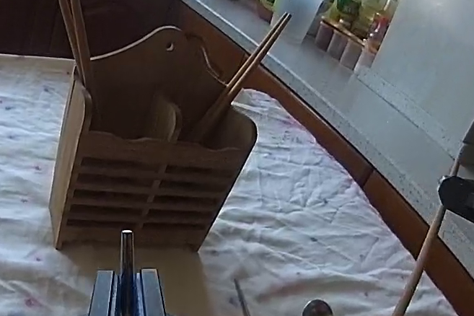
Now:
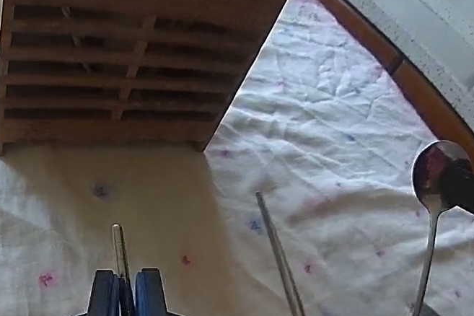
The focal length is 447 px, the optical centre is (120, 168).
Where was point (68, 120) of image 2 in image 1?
[107, 228]
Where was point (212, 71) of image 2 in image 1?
[203, 197]
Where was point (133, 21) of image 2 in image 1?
[152, 167]
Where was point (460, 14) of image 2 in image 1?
[434, 120]
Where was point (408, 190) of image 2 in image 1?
[360, 276]
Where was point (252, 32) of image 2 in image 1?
[229, 171]
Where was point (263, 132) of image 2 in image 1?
[243, 237]
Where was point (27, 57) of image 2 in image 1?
[85, 188]
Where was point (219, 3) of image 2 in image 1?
[206, 155]
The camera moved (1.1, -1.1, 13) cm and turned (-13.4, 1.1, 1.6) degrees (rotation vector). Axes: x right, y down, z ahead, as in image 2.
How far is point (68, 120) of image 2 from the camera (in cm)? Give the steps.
In image 1: (107, 228)
Lens distortion: small
Corrected for the turn = (107, 228) rotated by (13.4, -1.1, -1.6) degrees = (99, 123)
Parallax in x = 99 - 68 = 31 px
Pixels from centre = 99 - 120 = -21 px
Depth = (focal length · move right - pixels from centre · move ahead) / parallax = (447 · 1.1 - (-21) · 13) / 31 = (491.7 - (-273)) / 31 = 764.7 / 31 = 24.7 cm
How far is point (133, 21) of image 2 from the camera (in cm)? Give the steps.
In image 1: (152, 167)
Lens distortion: too large to triangulate
Depth ≈ 20.5 cm
